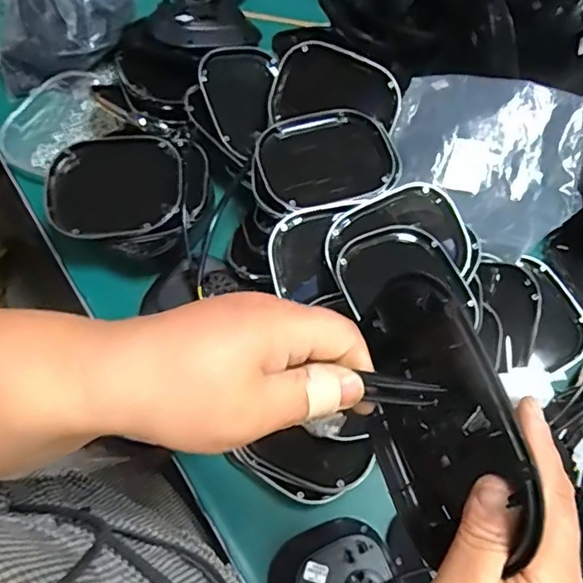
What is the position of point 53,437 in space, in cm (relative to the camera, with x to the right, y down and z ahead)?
(-9.9, 6.2, 24.8)

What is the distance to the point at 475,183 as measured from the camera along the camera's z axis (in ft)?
2.05

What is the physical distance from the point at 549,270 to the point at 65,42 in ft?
2.09

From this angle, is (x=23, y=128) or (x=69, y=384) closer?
(x=69, y=384)

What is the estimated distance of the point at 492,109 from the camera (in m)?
0.63

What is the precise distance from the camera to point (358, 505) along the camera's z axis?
0.55 m

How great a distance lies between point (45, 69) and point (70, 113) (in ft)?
0.19

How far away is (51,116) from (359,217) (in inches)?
17.27

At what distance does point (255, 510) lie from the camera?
58.5 cm

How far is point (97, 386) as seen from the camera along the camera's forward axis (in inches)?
9.55

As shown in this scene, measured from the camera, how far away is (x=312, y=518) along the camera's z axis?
22.63 inches

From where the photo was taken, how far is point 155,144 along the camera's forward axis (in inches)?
25.54

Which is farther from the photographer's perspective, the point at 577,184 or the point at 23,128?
the point at 23,128

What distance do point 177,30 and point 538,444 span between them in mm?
694

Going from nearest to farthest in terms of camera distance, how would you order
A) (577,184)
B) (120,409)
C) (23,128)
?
(120,409) < (577,184) < (23,128)

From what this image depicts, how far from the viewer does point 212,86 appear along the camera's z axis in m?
0.68

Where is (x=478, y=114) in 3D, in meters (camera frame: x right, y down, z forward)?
(0.217, -0.204, 0.637)

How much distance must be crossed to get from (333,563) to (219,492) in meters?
0.14

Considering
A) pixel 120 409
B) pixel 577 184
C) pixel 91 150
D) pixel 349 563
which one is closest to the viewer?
pixel 120 409

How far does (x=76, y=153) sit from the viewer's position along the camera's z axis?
26.11 inches

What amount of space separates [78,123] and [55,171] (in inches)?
5.51

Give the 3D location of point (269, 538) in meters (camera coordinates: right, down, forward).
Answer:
(-0.021, 0.254, 0.578)

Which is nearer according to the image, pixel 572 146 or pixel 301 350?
pixel 301 350
